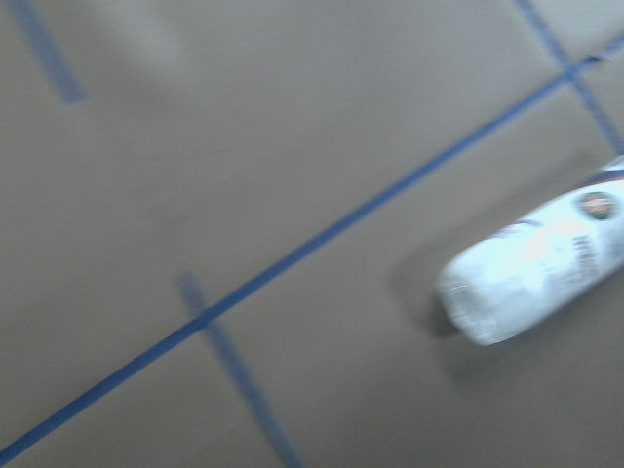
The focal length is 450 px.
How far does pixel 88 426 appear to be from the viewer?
13.36 inches

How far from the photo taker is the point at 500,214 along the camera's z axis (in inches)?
16.00

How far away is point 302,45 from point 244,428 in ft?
1.072

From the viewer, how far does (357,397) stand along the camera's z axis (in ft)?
1.212

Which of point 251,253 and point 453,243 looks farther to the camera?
point 453,243

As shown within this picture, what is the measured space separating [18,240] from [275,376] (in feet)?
0.744

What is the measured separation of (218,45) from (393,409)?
34.1 centimetres

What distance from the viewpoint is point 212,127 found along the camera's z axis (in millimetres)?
383

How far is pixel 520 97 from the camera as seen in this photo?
16.70 inches

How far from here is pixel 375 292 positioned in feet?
1.255

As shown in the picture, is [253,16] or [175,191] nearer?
[175,191]

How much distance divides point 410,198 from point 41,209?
0.992ft

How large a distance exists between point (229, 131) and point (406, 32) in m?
0.188

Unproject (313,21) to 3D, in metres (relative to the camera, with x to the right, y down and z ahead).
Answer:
(0.001, -0.193, 0.407)

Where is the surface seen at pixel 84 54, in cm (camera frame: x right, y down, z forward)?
(-19.0, -15.2, 37.6)

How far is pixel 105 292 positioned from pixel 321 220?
0.181m

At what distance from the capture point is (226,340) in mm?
361

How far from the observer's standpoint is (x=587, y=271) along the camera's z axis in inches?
14.42

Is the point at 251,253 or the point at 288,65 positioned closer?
the point at 251,253

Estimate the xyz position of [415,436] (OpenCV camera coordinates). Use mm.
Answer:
(85, 164, 371)

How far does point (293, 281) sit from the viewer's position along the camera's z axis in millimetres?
375
